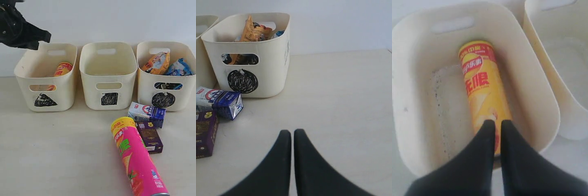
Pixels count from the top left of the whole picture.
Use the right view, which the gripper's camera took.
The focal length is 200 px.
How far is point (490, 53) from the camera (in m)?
0.374
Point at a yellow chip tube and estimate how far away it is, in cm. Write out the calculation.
Position in the image: (479, 94)
Edge pixels: (468, 101), (505, 93)
Apparent span = sqrt((505 - 468)^2 + (101 - 93)^2) = 38 px
True span: about 6.4 cm
Distance = focal length * true span / apparent span = 200 * 6.4 / 38 = 33.7 cm
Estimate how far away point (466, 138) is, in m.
0.360
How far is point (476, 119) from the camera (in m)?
0.320
